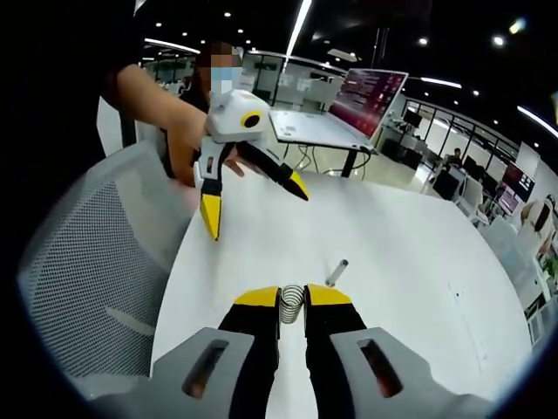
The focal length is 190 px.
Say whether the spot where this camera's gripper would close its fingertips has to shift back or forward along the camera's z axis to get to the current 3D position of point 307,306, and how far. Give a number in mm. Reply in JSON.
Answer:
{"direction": "back", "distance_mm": 38}

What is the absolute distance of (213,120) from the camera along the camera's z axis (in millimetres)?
203

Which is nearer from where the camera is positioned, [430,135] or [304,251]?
[304,251]

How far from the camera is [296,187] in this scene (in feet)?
0.937

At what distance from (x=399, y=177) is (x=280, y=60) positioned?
15.420 feet

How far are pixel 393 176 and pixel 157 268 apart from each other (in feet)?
13.099

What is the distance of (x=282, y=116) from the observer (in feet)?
1.868

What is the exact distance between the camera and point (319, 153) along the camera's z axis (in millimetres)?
3143

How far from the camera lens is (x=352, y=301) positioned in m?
0.250

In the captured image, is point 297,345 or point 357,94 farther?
point 357,94

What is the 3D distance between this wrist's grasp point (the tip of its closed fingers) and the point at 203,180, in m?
0.152

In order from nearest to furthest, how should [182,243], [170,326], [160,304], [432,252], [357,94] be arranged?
[170,326], [160,304], [182,243], [432,252], [357,94]

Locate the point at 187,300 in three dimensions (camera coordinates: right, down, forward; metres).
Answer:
(-0.134, 0.127, 0.202)

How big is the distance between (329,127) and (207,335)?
1.894 ft

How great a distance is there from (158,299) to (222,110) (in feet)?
0.921

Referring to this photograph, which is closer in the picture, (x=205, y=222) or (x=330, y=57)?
(x=205, y=222)

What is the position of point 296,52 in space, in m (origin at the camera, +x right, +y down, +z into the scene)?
(0.305, -4.679, 4.194)

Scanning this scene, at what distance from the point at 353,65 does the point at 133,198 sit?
637.6 centimetres

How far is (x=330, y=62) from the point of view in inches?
169.21

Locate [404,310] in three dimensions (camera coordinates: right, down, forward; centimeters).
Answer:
(20.8, 18.1, 23.7)

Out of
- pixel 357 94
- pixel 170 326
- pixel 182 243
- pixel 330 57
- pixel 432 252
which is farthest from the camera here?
pixel 330 57

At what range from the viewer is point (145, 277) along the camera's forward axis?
193 millimetres

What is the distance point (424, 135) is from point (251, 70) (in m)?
5.930

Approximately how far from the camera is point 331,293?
3.72 inches

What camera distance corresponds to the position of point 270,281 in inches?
10.23

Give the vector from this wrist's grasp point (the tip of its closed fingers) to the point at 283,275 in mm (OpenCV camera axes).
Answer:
(-7, 44, 147)

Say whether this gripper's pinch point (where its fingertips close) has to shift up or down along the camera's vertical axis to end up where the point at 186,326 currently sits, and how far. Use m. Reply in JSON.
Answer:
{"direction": "down", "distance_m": 0.089}
